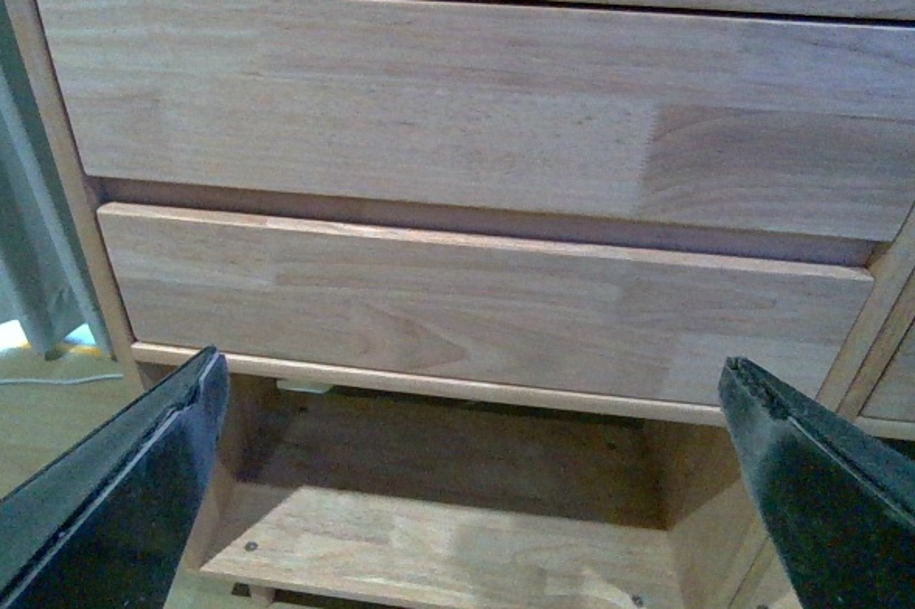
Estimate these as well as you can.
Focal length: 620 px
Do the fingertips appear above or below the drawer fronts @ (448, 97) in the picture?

Below.

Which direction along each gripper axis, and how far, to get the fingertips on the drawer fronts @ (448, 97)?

Right: 1.0 cm, down: 3.8 cm, forward: 28.4 cm.

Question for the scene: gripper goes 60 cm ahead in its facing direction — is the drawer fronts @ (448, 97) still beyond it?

No.

